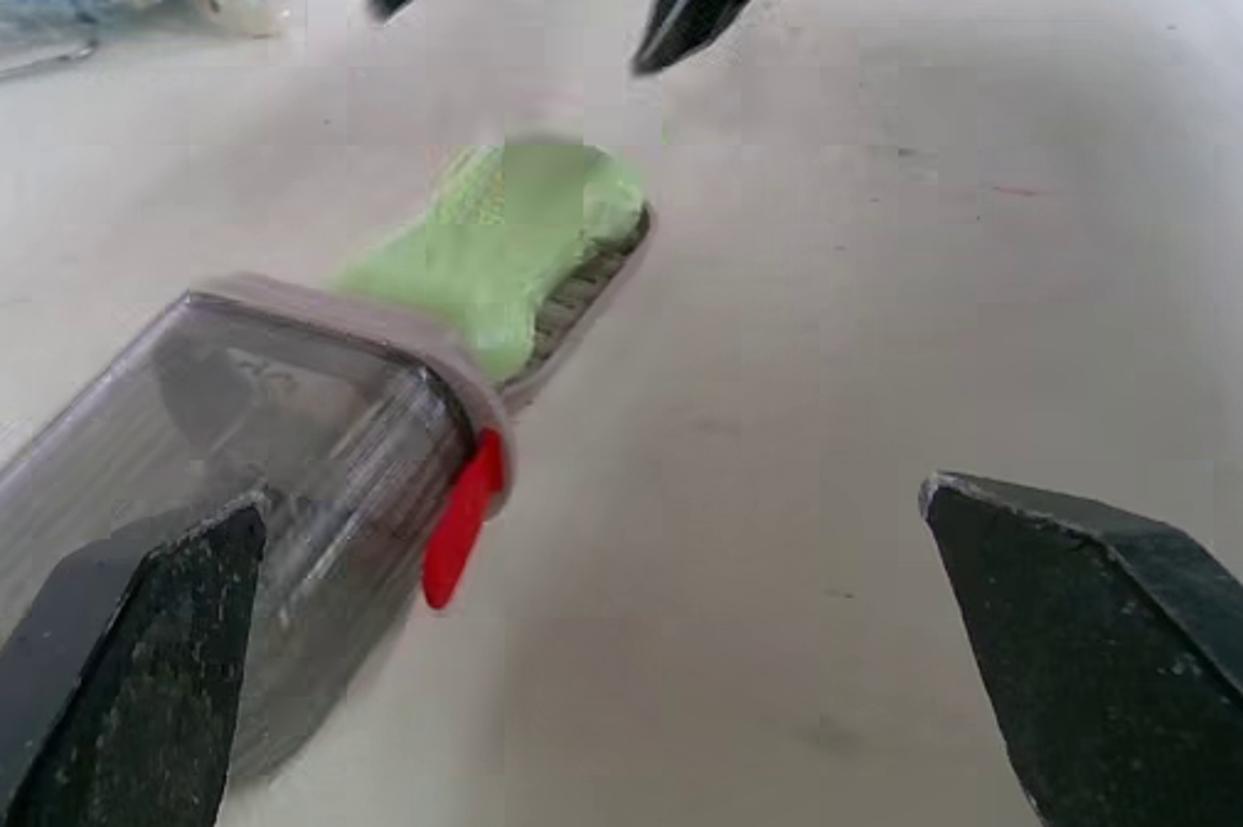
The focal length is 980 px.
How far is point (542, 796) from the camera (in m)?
0.147
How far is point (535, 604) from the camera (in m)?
0.173
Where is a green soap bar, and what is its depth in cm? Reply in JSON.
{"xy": [523, 210], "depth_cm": 23.1}
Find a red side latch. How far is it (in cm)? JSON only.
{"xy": [451, 542], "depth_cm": 16.7}
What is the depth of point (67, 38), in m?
0.391
